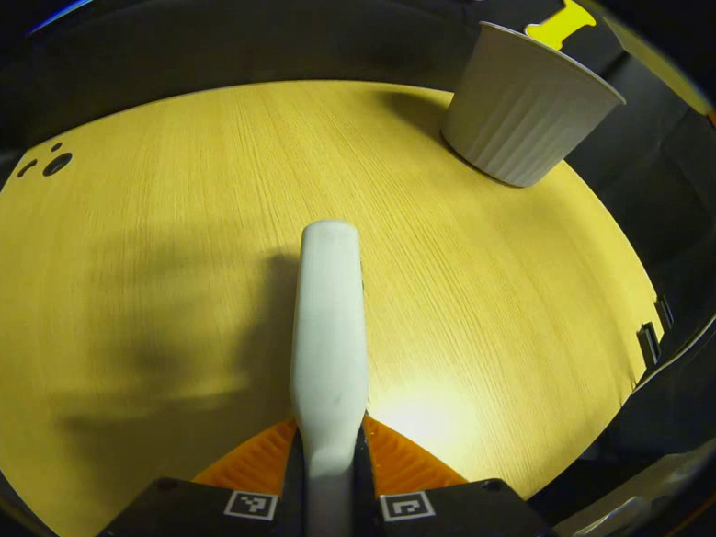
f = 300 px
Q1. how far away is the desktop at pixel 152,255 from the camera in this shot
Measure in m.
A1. About 0.177 m.

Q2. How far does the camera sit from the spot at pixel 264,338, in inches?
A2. About 6.8 in.

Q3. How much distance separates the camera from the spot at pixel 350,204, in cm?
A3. About 24.3 cm.

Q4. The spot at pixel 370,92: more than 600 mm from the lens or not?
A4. No.

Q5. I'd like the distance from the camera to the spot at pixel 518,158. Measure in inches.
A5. About 11.2 in.

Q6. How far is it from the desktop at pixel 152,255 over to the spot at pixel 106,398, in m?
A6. About 0.124 m.

